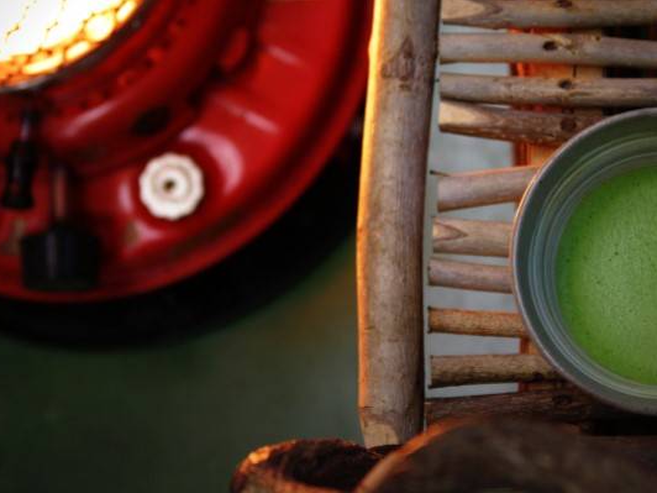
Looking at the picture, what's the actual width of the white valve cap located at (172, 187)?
37 millimetres
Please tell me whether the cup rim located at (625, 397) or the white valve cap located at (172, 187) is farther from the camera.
the white valve cap
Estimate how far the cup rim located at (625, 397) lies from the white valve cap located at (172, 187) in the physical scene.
324 millimetres
